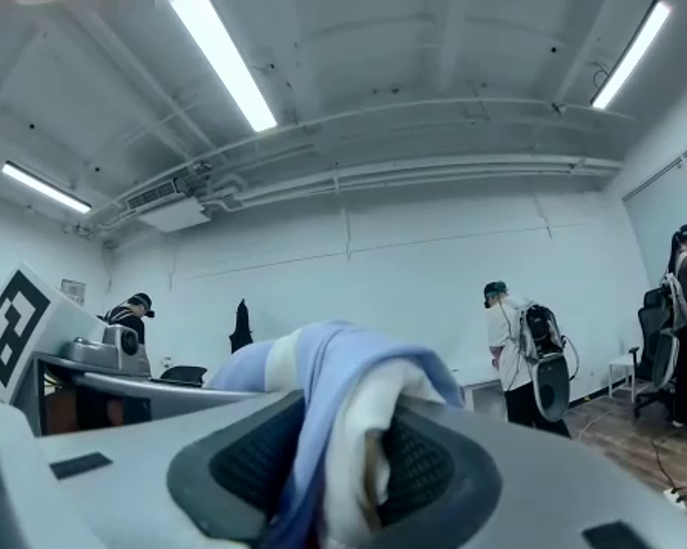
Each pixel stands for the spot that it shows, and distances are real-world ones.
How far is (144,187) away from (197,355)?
6.770ft

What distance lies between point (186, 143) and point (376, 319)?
2.725m

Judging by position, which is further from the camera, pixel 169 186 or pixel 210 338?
pixel 210 338

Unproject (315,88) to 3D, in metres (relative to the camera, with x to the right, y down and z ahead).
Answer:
(-0.275, -1.818, 1.882)

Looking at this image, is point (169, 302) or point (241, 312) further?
point (169, 302)

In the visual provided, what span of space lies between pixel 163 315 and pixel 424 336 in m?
3.187

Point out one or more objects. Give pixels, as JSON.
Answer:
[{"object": "cloth", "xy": [345, 402]}]

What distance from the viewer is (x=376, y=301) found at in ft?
7.399

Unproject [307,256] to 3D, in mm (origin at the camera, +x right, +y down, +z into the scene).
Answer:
(-389, -190, 2470)

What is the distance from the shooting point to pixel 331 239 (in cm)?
247.4

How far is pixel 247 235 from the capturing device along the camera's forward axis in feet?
8.719

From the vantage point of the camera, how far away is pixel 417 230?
2.360 meters

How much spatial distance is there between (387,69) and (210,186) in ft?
7.240

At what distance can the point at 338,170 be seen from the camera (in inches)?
78.17

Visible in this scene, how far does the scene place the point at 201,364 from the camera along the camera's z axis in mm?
2356

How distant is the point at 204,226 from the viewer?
2803mm

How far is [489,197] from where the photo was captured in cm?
232.9
